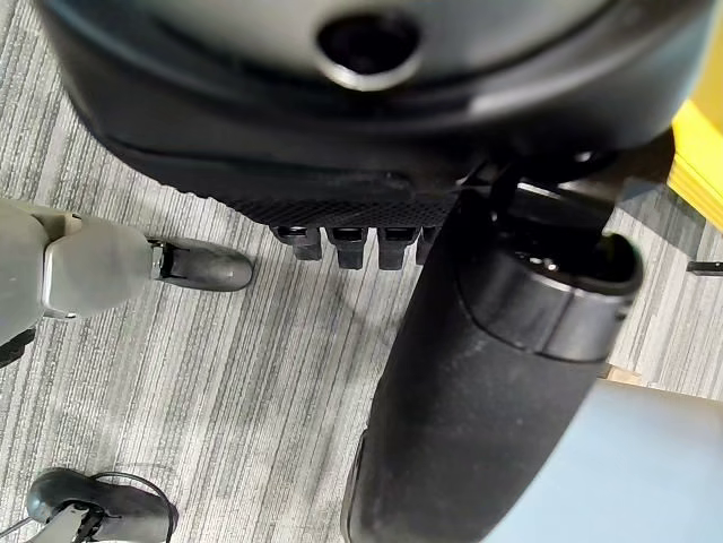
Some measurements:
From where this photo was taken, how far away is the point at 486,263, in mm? 73 millimeters
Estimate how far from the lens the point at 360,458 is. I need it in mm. 109 millimeters
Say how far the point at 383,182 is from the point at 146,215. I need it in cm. 54.3 centimeters
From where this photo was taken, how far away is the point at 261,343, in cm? 55.6 centimeters
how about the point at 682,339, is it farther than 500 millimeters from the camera yes
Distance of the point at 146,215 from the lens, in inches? 19.2 inches
